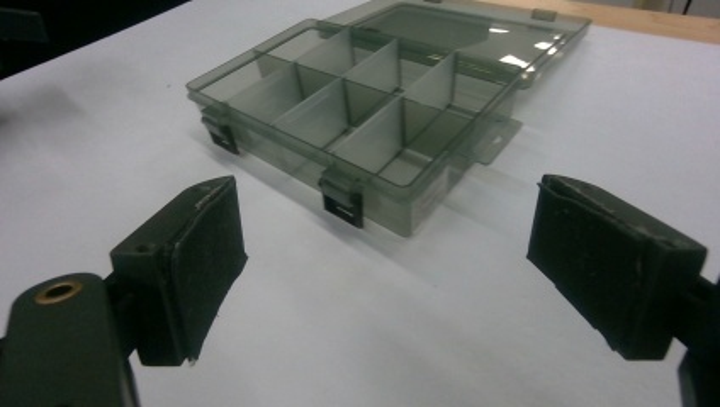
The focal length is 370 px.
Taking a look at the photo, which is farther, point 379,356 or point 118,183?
point 118,183

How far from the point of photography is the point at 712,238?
0.578 ft

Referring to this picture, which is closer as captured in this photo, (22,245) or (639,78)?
(22,245)

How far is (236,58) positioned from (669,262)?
29.2 cm

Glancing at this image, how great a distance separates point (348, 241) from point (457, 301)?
65 millimetres

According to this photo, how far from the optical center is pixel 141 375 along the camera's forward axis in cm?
16.8

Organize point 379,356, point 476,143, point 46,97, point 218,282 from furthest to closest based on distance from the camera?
point 46,97, point 476,143, point 379,356, point 218,282

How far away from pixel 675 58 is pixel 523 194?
0.639 ft

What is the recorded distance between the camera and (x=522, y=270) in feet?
0.58

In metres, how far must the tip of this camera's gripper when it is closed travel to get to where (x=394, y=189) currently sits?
0.06

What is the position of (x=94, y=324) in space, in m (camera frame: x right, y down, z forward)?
(-0.040, 0.018, 0.055)

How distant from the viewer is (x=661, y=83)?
0.863 ft

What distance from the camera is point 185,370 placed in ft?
0.55

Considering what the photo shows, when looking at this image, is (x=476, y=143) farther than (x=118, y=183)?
No

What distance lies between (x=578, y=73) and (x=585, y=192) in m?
0.26

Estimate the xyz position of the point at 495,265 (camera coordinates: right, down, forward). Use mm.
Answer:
(67, 31, 182)

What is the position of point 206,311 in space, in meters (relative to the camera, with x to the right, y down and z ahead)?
(-0.033, 0.024, 0.080)

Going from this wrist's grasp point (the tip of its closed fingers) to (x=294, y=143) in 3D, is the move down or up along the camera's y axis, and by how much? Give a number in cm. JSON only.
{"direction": "up", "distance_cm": 3.9}

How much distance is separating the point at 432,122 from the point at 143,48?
40.3cm

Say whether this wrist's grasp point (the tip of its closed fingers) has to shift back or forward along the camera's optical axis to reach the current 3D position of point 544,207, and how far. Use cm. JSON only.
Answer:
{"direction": "back", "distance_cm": 2.0}

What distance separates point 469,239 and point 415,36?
0.804ft

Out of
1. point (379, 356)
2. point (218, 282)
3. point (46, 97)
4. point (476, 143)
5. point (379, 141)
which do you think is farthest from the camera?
point (46, 97)

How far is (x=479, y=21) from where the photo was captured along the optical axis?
0.36 meters

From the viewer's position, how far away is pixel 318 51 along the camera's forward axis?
28.3 cm

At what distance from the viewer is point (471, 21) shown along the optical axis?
14.33 inches

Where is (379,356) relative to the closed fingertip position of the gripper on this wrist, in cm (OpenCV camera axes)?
(0.0, 6.0, 4.7)

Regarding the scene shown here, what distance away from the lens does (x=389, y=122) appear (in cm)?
22.1
